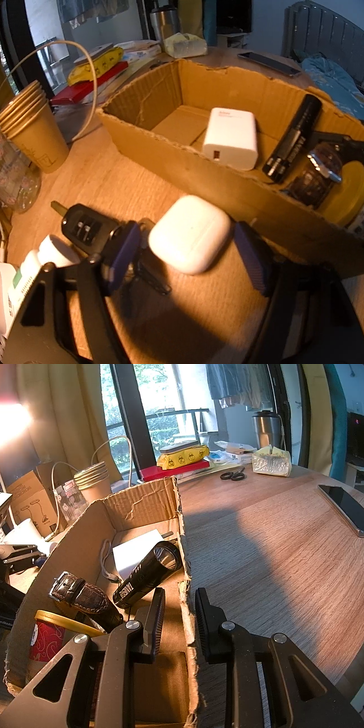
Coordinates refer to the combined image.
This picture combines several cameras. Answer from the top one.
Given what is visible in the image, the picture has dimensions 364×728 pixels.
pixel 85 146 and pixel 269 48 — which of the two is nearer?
pixel 85 146

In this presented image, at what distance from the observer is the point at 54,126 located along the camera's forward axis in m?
0.165

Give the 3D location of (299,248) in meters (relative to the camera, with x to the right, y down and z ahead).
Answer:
(0.080, 0.046, 0.091)

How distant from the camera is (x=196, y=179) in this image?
10.6cm

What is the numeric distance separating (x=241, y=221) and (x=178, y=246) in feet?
0.149

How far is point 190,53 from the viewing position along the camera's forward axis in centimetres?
35.6

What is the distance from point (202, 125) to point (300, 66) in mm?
1757

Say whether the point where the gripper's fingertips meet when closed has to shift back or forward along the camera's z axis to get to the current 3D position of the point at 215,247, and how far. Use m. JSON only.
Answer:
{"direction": "back", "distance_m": 0.030}

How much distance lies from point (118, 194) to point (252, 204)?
0.119m

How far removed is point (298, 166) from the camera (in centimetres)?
14.4

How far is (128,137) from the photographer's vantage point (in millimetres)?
120

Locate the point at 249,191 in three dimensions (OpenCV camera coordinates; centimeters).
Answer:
(3.2, 0.4, 7.6)

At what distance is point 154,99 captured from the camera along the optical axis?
175 mm

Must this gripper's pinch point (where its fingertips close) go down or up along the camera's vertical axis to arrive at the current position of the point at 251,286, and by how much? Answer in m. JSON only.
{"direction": "down", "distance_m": 0.039}

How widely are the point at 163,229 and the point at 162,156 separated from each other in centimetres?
4.7

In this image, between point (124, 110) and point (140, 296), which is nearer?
point (140, 296)

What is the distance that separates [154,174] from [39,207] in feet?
0.506

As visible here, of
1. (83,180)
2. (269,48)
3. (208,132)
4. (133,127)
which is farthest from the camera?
(269,48)

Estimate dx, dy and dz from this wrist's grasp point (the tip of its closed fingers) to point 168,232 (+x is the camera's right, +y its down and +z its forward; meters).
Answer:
(-0.011, -0.002, -0.025)

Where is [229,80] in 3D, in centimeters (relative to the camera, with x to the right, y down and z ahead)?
(5.1, -11.0, 15.9)

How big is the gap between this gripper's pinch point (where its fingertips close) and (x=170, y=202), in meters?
0.025

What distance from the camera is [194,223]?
10.7cm

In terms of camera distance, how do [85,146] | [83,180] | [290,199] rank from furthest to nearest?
[85,146]
[83,180]
[290,199]

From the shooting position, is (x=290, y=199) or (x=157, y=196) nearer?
(x=290, y=199)

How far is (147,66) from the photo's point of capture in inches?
13.93

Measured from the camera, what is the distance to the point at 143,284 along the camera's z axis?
0.106 meters

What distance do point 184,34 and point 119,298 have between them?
0.546 metres
